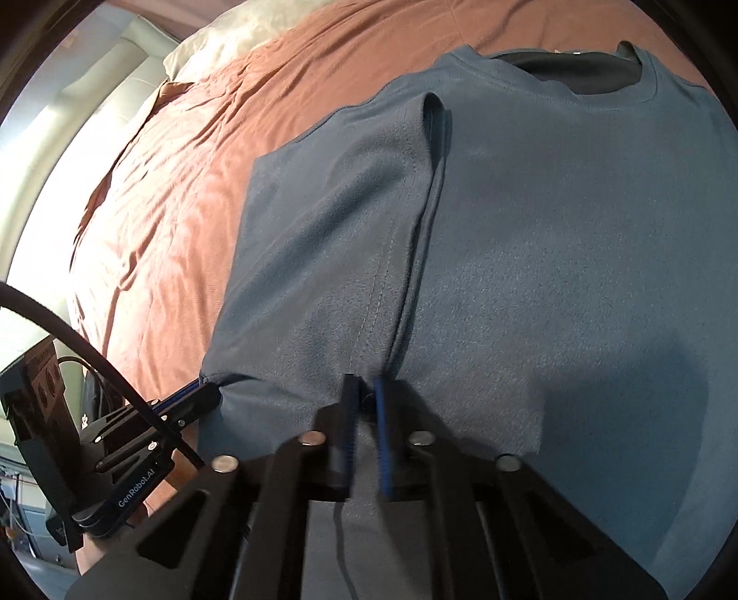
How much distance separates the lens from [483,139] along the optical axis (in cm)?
14.1

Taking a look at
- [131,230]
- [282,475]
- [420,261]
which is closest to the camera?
[282,475]

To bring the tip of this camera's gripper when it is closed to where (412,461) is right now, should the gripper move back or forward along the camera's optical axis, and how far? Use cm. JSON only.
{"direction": "back", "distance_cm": 5.6}

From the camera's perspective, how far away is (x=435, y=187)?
0.14m

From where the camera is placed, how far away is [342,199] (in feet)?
0.55

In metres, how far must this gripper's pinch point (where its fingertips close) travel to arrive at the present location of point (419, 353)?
0.03

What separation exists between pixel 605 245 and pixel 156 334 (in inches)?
18.64

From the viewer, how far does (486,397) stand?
115 mm

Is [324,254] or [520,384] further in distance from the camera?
[324,254]

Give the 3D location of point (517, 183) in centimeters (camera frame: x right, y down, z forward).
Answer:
(8.2, -6.9, 12.7)

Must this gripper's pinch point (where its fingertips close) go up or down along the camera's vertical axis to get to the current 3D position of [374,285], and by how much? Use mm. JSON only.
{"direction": "up", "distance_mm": 49}

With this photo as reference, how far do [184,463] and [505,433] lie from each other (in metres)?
0.23

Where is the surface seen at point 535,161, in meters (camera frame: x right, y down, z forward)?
(0.097, -0.085, 0.124)

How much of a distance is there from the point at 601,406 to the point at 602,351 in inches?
0.97

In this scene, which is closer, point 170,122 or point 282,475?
point 282,475

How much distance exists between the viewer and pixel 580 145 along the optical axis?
11.1 cm

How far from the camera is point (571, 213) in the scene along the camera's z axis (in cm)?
11.1

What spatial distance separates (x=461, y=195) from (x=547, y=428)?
12.4cm

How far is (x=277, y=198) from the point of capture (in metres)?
0.23

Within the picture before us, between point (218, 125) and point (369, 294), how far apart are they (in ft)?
1.73

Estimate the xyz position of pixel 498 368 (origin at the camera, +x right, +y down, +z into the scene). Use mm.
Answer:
(59, 25, 115)

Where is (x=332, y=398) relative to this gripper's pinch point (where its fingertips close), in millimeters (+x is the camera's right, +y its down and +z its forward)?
(-17, 8, 12)

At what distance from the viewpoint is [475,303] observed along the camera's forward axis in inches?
4.93

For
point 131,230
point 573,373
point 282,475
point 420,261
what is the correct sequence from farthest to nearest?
point 131,230 > point 420,261 > point 573,373 > point 282,475

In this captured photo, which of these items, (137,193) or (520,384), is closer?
(520,384)

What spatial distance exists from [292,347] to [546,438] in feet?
0.45

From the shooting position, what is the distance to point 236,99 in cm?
40.9
